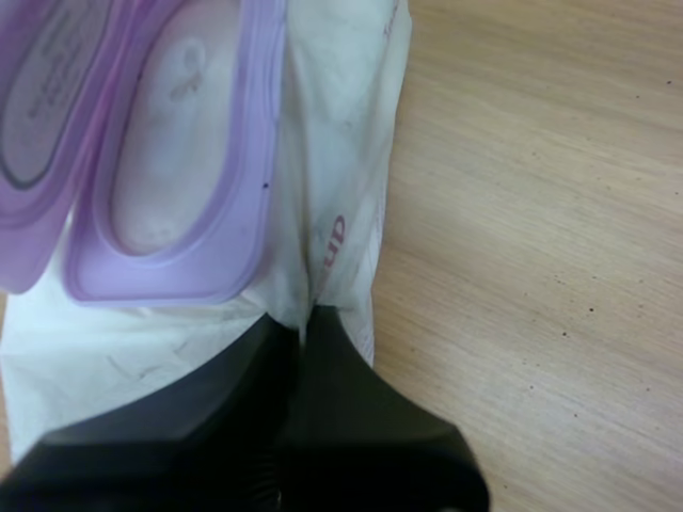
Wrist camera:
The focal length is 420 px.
* **the spot at pixel x=520, y=448 distance from viewpoint:** 137 millimeters.
* **the spot at pixel x=462, y=306 depth estimate:** 153 millimeters.
* **the spot at pixel x=614, y=297 distance from viewpoint:** 150 millimeters.
* **depth at the spot at pixel x=526, y=248:** 158 millimeters.
